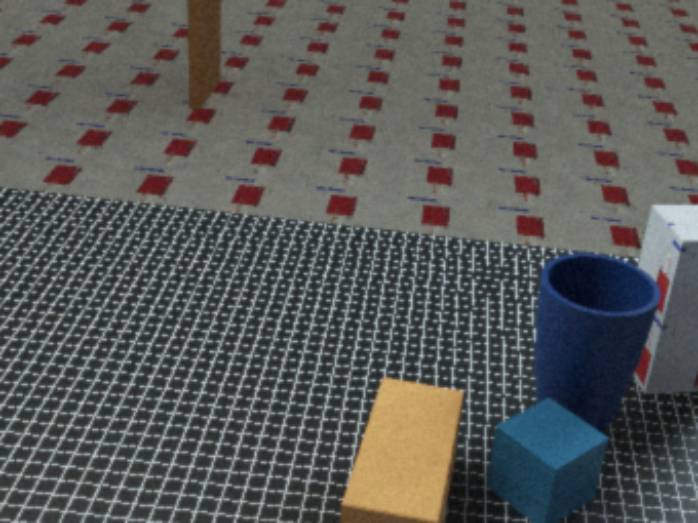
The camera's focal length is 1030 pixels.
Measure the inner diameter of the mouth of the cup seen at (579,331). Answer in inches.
approx. 2.4 in

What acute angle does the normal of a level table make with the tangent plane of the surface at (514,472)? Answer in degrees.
approx. 0 degrees

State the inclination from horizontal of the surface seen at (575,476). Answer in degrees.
approx. 90 degrees

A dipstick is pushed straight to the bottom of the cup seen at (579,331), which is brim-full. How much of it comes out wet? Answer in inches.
approx. 3.9 in

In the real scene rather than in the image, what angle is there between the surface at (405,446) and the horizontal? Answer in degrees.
approx. 0 degrees

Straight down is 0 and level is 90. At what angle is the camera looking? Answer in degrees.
approx. 60 degrees

